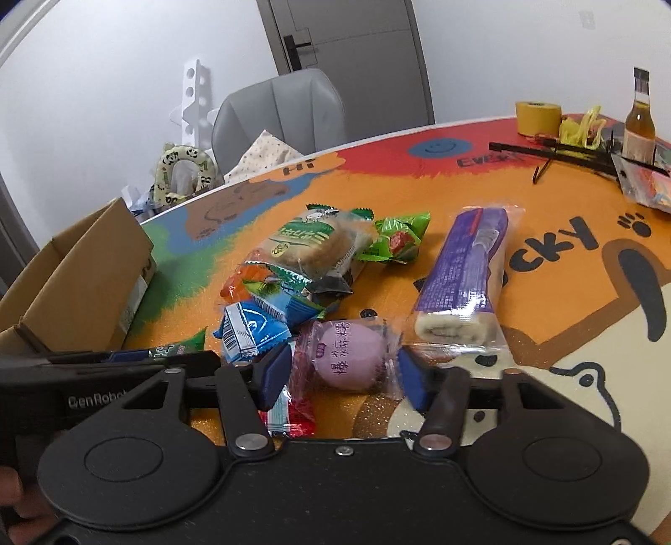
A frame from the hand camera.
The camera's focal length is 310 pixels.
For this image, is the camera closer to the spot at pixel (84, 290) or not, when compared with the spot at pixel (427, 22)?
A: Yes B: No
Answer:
A
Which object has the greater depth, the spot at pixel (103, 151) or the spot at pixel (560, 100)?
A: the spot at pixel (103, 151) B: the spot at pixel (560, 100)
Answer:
A
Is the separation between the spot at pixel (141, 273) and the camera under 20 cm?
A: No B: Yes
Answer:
A
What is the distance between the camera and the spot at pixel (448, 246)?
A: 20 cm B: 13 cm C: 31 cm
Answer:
A
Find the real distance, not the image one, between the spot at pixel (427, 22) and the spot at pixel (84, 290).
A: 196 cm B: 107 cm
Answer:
A
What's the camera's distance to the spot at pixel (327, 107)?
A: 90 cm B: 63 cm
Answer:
A
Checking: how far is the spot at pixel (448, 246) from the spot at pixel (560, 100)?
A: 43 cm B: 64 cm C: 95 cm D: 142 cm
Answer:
C
